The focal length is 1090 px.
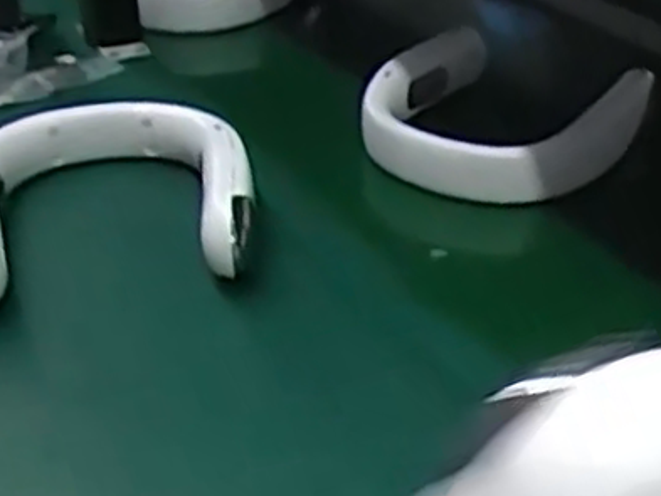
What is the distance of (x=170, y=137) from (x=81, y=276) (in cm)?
15.3

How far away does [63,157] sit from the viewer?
0.779 meters

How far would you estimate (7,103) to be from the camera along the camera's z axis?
33.81 inches

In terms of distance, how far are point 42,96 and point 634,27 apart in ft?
1.888

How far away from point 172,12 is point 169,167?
33.1cm

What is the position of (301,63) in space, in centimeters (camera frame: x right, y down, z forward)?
(-2.5, -16.0, 94.1)

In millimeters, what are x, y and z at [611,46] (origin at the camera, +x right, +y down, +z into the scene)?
(280, -201, 1073)

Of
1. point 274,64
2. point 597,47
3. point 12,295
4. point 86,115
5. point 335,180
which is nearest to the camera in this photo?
point 12,295

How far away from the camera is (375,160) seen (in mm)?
825

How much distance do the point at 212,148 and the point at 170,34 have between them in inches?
13.61

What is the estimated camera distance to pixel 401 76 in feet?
2.821

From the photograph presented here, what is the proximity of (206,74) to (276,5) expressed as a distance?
99 mm

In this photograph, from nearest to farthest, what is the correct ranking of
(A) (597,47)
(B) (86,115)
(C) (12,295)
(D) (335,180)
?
1. (C) (12,295)
2. (B) (86,115)
3. (D) (335,180)
4. (A) (597,47)

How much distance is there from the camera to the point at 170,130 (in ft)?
2.519

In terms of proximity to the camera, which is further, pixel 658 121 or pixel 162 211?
pixel 658 121

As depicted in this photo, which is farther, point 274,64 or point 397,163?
point 274,64

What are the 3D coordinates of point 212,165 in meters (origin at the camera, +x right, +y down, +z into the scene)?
(-0.079, -0.055, 0.734)

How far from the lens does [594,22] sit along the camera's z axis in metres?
1.074

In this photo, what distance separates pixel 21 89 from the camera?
0.869 m

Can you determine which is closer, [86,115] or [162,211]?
[162,211]

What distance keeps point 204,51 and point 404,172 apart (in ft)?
1.020

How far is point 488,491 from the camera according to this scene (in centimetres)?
15.9

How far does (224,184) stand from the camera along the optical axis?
71.3cm
